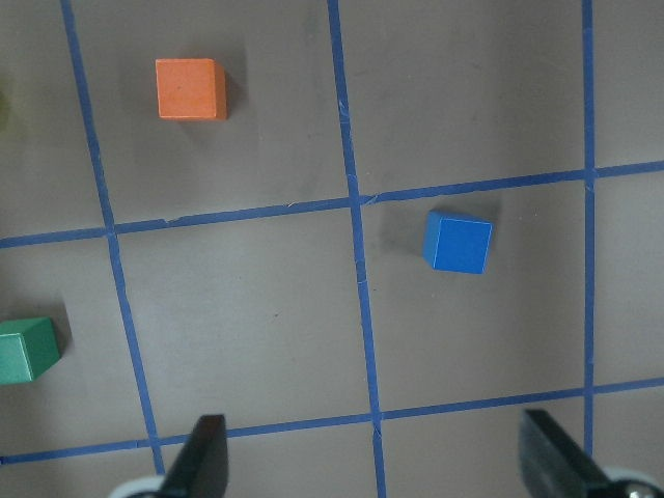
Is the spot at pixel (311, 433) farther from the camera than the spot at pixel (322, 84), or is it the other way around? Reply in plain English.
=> The spot at pixel (311, 433) is the more distant one.
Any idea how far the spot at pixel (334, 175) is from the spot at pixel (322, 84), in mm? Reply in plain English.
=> 88 millimetres
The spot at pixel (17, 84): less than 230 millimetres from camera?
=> no
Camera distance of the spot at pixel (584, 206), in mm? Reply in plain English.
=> 494 millimetres, roughly.
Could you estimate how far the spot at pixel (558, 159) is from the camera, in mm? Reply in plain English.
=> Estimated at 483 millimetres.
